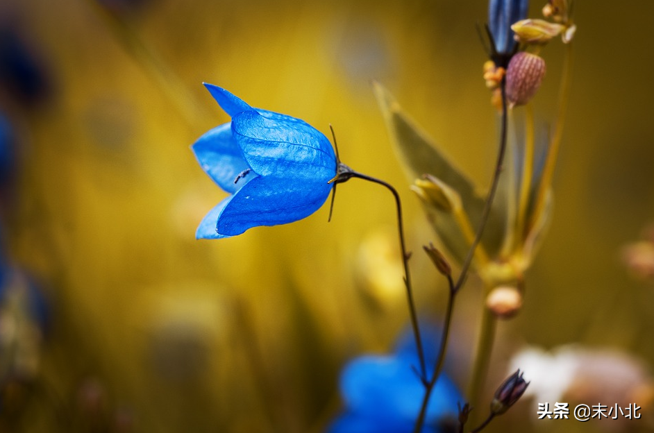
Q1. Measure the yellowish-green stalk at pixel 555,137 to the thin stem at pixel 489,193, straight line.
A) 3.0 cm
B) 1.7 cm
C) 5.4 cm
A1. B

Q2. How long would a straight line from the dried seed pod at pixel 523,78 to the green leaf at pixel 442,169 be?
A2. 2.3 cm

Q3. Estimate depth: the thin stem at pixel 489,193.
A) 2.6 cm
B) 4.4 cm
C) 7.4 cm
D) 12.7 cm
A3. D

